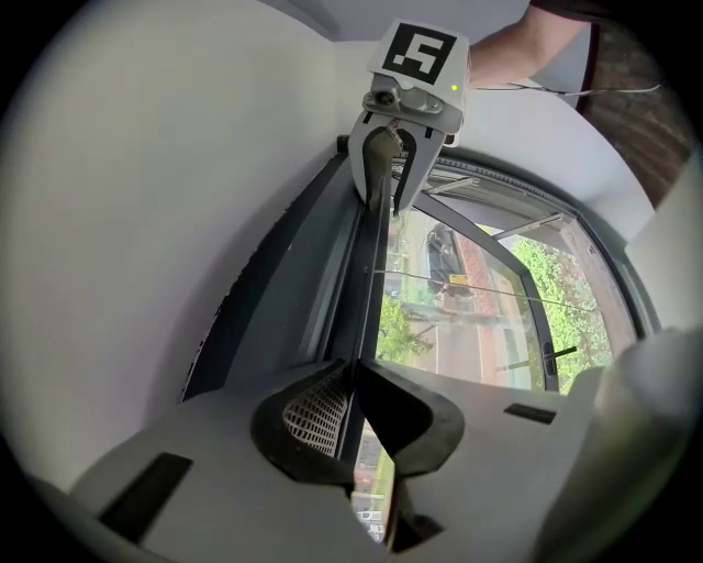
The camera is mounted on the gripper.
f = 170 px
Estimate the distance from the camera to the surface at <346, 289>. 5.4 inches
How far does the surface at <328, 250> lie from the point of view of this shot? 5.3 inches
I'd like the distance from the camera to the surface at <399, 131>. 4.9 inches
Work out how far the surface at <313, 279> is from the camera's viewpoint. 4.8 inches
